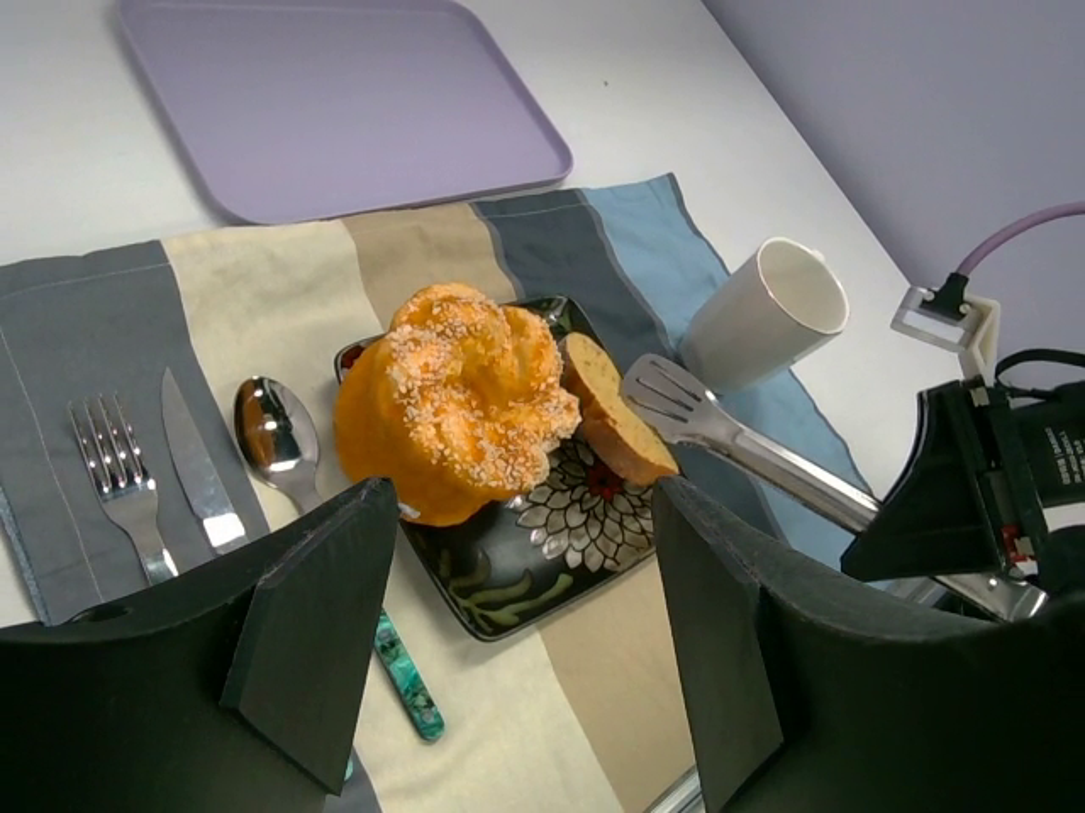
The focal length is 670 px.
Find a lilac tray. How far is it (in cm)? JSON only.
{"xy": [339, 94], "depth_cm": 50.9}
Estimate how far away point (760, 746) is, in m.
0.074
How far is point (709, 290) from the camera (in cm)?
59.0
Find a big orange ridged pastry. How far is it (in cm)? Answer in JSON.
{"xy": [455, 398], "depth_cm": 31.5}
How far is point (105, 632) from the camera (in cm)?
6.1
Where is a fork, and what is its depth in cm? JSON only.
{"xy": [114, 473], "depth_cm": 32.3}
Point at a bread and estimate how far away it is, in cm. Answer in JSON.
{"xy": [611, 410], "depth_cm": 39.9}
